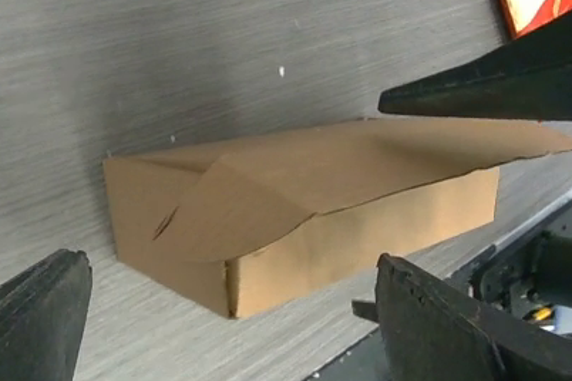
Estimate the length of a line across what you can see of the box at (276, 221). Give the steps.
Real span ~ 19.4 cm
Opposite edges: (116, 246), (495, 189)
Span in pixels = sqrt((495 - 116)**2 + (246 - 189)**2) = 383 px
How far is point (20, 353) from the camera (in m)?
0.104
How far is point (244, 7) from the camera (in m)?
0.297
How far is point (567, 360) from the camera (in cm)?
7.7
